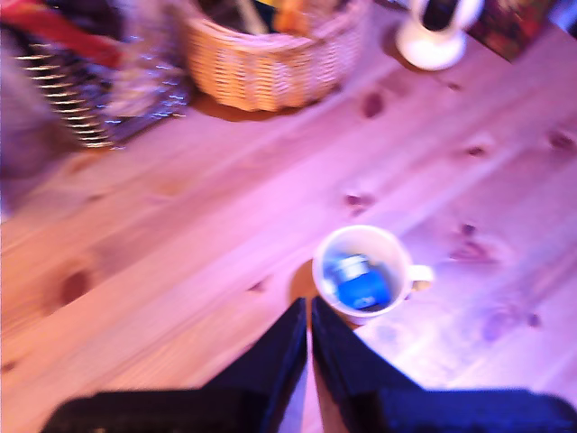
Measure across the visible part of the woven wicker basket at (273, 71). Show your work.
Actual span: about 19.5 cm
Edges: (189, 66), (360, 51)
Span in the image = sqrt((360 - 189)^2 + (66 - 51)^2) = 172 px
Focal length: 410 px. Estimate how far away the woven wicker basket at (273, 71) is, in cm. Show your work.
Depth = focal length * actual span / span in the image = 410 * 19.5 / 172 = 46.5 cm
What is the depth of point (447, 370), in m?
0.392
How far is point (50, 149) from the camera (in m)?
0.493
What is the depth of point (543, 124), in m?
0.507
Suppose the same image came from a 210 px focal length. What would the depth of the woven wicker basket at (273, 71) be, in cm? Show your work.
Depth = focal length * actual span / span in the image = 210 * 19.5 / 172 = 23.8 cm
